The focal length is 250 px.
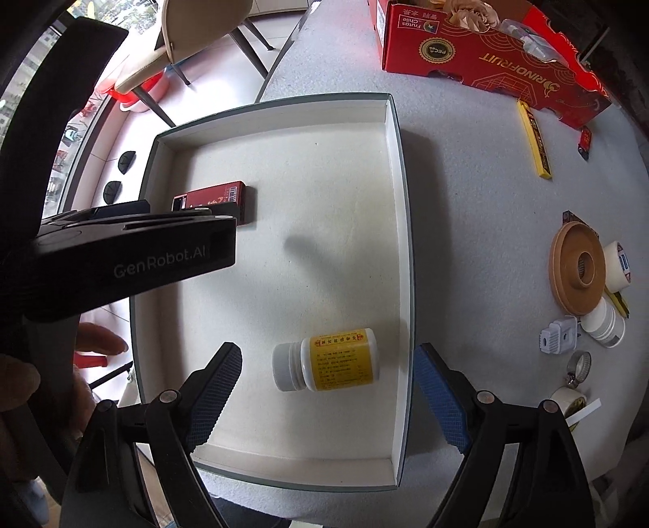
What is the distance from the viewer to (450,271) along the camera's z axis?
0.169m

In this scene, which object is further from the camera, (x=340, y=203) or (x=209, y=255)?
(x=340, y=203)

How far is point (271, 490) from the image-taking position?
0.545 ft

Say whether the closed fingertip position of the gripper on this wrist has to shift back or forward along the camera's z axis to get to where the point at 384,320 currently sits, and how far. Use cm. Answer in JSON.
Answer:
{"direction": "forward", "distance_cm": 3.8}

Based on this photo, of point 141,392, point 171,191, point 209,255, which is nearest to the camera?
point 209,255

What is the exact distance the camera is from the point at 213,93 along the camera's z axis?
31.51 inches

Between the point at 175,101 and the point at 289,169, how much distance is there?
1.226 m

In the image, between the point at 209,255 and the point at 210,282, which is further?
the point at 210,282

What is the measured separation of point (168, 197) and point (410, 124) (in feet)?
0.736

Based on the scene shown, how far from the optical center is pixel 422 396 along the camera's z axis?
165 millimetres

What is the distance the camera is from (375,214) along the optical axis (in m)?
0.171

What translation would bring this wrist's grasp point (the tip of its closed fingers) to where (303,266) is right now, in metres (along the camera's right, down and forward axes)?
(-0.017, -0.044, 0.043)

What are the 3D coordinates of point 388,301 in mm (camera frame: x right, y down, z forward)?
(42, 17, 167)

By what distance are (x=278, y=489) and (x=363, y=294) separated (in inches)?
7.70

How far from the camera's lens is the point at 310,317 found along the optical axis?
170mm

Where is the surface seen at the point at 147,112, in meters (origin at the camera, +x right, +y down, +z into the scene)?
(-0.938, -0.863, 0.838)

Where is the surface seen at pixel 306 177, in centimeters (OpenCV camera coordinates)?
(-1.6, -7.4, 17.6)

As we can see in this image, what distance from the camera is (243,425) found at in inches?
6.74

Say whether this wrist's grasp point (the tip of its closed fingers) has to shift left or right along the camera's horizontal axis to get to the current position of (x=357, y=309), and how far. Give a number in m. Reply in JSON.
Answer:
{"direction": "right", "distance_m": 0.020}

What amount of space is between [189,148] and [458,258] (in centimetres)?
25.3

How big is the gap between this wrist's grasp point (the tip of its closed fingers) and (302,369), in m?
0.022

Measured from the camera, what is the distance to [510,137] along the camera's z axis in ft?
0.555

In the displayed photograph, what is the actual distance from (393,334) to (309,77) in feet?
0.801

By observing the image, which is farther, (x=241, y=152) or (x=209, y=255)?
(x=241, y=152)

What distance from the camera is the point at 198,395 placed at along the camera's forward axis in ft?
0.238

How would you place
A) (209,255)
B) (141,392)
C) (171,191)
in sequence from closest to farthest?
1. (209,255)
2. (141,392)
3. (171,191)

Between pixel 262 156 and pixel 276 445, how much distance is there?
0.769ft
